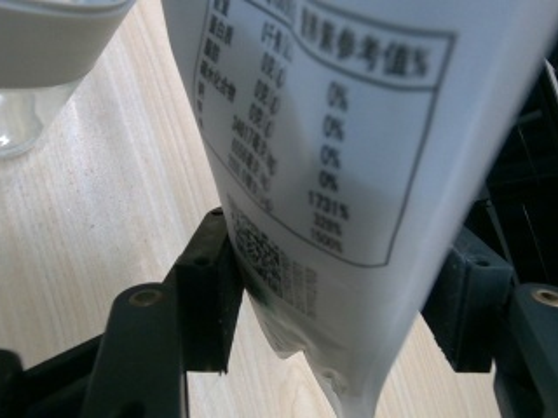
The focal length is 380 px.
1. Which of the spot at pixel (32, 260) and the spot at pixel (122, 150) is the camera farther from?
The spot at pixel (122, 150).
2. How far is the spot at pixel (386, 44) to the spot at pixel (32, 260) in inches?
Approx. 7 inches.
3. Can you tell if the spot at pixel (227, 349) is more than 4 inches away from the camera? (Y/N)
N.
